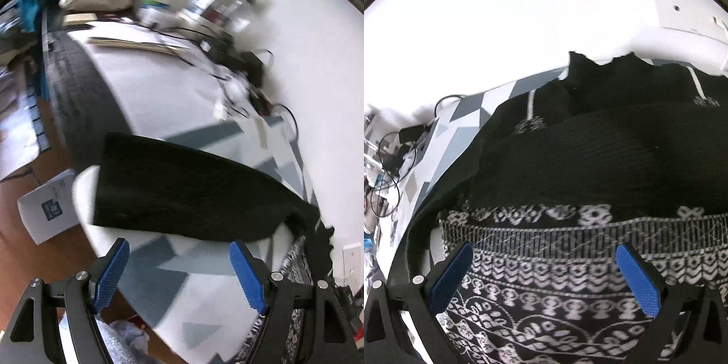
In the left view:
* **front-most of point <46, 188>, point <201, 278>:** point <201, 278>
* **front-most of the table @ <151, 92>, the white booklet @ <49, 206>:** the table
* **front-most of point <181, 188>, point <255, 151>:** point <181, 188>
